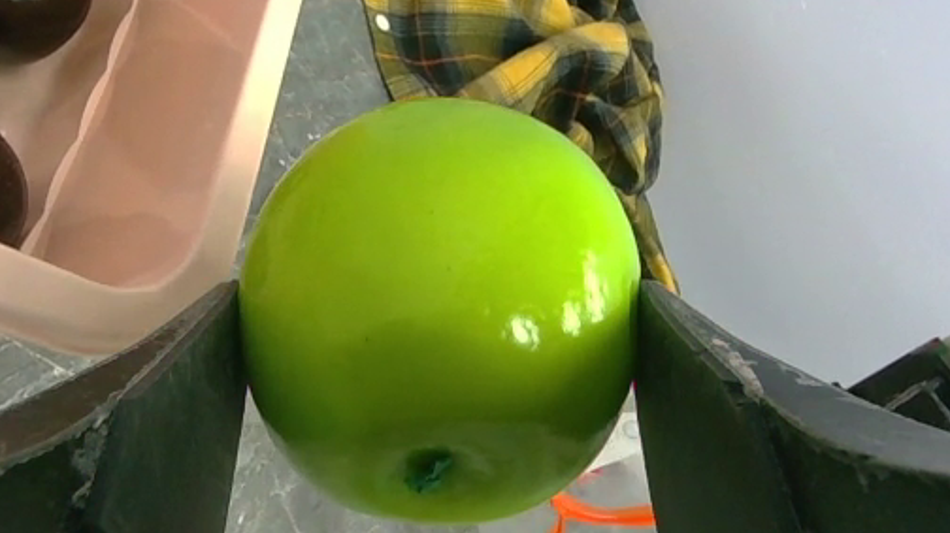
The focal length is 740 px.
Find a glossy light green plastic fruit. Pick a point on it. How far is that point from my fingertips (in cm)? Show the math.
Where the fingertips would meet: pixel (440, 295), depth ≈ 14.9 cm
Glossy light green plastic fruit: pixel (443, 272), depth ≈ 11.0 cm
Forward = object depth - fingertip depth = 11.0 - 14.9 = -3.9 cm
Right of the fingertips ≈ 0.1 cm
Down from the fingertips ≈ -0.8 cm
Total distance = √(forward² + right² + down²) = √((-3.9)² + 0.1² + (-0.8)²) = 4.0 cm
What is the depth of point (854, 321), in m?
0.737
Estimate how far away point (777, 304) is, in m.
0.773
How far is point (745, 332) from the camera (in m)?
0.793
